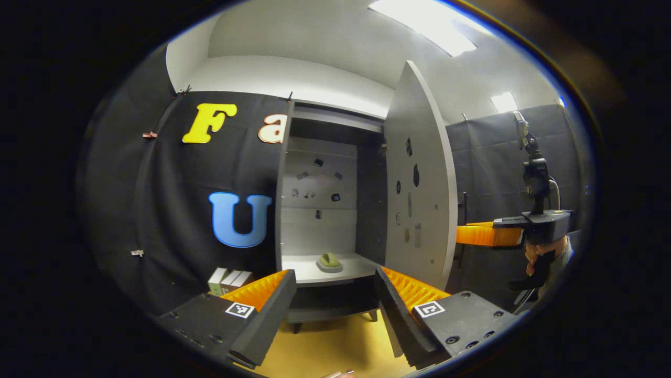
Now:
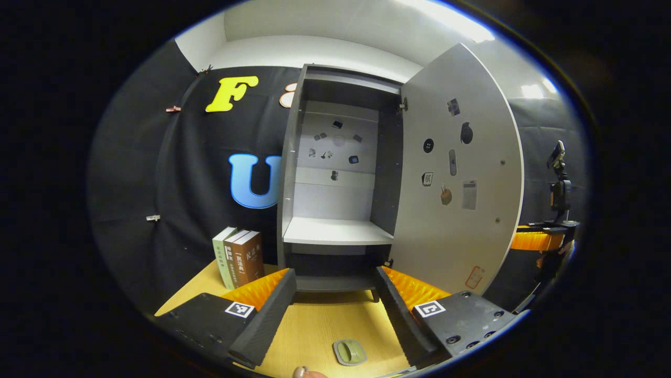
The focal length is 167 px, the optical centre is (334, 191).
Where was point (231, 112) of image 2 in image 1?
[209, 144]
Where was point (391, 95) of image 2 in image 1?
[369, 132]
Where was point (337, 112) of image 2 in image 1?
[317, 149]
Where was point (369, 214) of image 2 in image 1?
[354, 247]
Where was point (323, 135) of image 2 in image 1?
[305, 174]
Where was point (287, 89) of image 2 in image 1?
[266, 121]
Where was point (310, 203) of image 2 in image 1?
[297, 242]
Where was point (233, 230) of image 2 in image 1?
[224, 271]
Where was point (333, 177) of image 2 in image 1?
[317, 216]
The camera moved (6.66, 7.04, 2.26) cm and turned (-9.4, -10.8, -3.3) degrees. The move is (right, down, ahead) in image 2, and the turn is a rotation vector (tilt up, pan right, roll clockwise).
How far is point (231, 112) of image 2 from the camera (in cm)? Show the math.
In image 1: (209, 144)
Lens distortion: too large to triangulate
Depth ≈ 69.1 cm
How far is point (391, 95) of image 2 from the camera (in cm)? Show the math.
In image 1: (369, 132)
Lens distortion: too large to triangulate
Depth ≈ 51.4 cm
